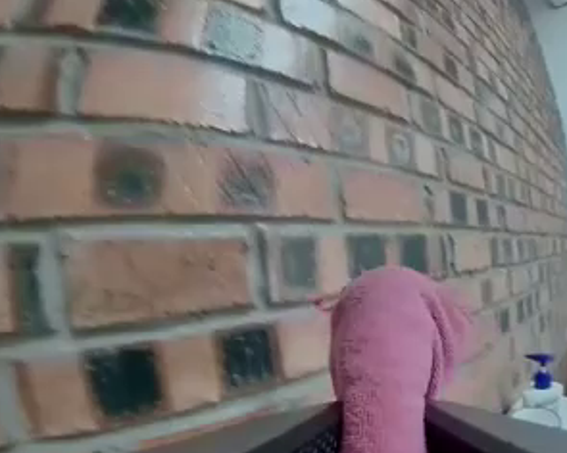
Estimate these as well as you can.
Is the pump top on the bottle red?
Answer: No, the pump top is blue.
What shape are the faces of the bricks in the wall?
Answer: Roughly rectangular
Which is further off, the spot at pixel (452, 392) or the cloth seen at (387, 411)? Answer in a sentence.
Answer: My answer is the spot at pixel (452, 392).
Based on this photo, what's the distance between the spot at pixel (452, 392) and the spot at pixel (120, 381) in cm? Answer in a sentence.
Answer: My estimate is 35.0 cm.
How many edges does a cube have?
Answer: Twelve edges
Which is closer to where the photo was taken from, the spot at pixel (120, 381) or the spot at pixel (320, 238)? Answer in a sentence.
Answer: It's the spot at pixel (120, 381).
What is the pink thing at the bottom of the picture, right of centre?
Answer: It is a pink cloth that looks like a towel.
